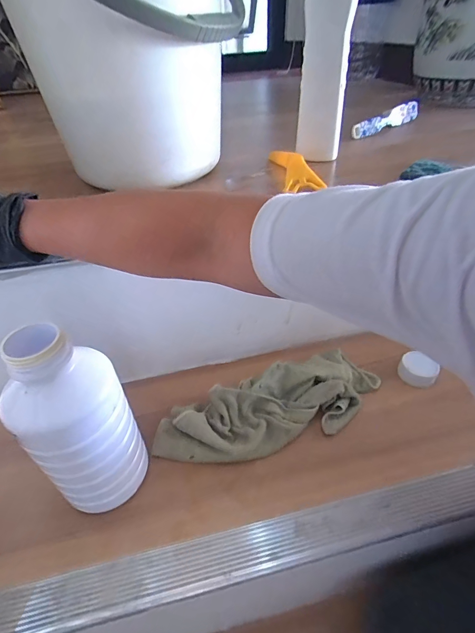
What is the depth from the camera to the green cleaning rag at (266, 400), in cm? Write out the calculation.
Edges: (151, 451), (378, 377)
Physical size parallel to the image plane ≈ 30.2 cm
Size in pixels = √((378 − 151)² + (451 − 377)²) = 239 px
Focal length ≈ 340 px
Distance = focal length × physical size / size in pixels = 340 × 30.2 / 239 = 43.0 cm
